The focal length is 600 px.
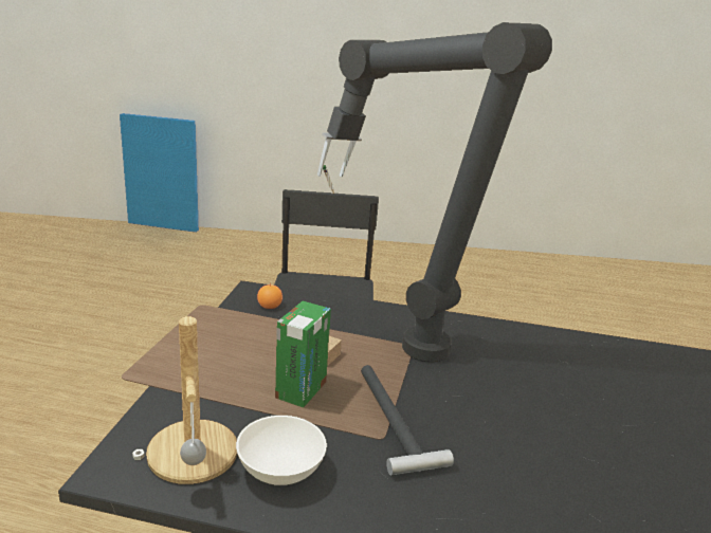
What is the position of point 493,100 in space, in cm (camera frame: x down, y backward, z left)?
(-29.4, -108.9, -24.5)

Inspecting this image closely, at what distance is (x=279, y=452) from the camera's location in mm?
1033

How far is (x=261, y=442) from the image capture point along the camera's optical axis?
3.384 ft

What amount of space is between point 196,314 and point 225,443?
1.636 ft

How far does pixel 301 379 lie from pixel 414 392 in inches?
9.80

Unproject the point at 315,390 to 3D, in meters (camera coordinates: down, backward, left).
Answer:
(0.247, -1.195, 0.079)

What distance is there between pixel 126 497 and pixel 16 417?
5.919 feet

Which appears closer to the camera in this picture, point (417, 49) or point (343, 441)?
point (343, 441)

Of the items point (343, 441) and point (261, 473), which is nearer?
point (261, 473)

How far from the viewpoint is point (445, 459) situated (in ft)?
3.363

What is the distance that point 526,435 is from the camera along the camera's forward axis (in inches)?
44.93

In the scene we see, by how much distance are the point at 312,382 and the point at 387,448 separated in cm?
19.6

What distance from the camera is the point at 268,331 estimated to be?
4.629ft

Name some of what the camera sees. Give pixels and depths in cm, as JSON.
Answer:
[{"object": "bowl", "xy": [280, 448], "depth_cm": 103.8}, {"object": "hammer", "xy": [403, 435], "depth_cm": 107.0}, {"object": "ball", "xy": [193, 452], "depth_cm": 89.7}, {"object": "box", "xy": [302, 353], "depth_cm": 111.0}]

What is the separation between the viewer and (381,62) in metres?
1.262

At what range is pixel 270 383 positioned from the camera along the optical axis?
122.0 cm

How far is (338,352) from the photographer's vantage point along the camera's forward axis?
1.329 metres

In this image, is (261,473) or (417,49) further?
(417,49)
